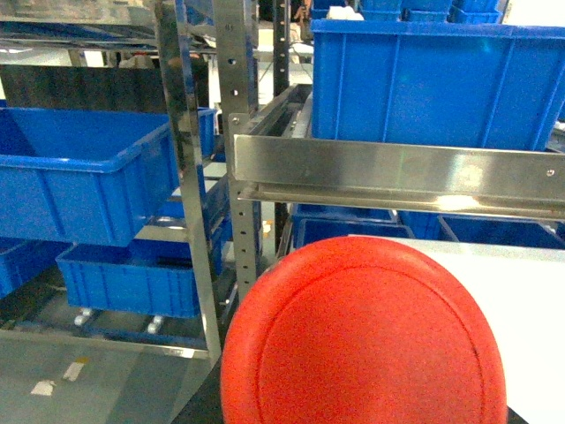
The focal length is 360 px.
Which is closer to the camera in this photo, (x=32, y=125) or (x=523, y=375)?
(x=523, y=375)

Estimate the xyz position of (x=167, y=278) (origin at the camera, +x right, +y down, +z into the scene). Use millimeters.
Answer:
(-332, 159, 971)

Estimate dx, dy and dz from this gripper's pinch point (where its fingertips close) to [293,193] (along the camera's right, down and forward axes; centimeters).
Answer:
(-0.3, -6.3, 45.2)

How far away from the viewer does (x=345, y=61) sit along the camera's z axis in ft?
1.512

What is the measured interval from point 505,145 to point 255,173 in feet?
1.176

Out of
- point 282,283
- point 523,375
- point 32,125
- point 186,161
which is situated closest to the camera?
point 282,283

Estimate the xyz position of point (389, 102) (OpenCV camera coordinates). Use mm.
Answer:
(134, -159, 477)

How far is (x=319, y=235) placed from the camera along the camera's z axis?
3.657 ft

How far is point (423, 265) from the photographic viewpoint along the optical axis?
0.078 meters

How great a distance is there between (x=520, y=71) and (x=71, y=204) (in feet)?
2.273

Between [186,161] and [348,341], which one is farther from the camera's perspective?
[186,161]

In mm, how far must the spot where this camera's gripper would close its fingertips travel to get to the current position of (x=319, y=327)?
25

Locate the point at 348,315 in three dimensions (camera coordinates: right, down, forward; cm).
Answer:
(1.2, 2.0, 7.6)

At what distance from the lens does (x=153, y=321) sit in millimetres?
1016

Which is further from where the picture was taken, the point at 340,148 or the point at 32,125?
the point at 32,125

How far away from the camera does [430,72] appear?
461 millimetres

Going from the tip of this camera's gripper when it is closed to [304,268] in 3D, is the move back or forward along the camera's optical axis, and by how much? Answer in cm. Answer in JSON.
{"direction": "back", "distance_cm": 2.2}

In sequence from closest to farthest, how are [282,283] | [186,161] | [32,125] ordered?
[282,283], [186,161], [32,125]

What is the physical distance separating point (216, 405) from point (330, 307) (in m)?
0.029

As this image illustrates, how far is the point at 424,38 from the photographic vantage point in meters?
0.440

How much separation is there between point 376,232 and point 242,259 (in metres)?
0.467

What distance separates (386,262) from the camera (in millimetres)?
78

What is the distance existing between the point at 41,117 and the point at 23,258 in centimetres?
45.9

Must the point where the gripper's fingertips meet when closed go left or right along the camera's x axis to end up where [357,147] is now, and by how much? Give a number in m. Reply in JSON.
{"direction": "right", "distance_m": 0.085}

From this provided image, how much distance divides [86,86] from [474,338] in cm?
99.3

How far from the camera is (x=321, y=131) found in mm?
514

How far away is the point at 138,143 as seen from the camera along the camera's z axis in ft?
2.095
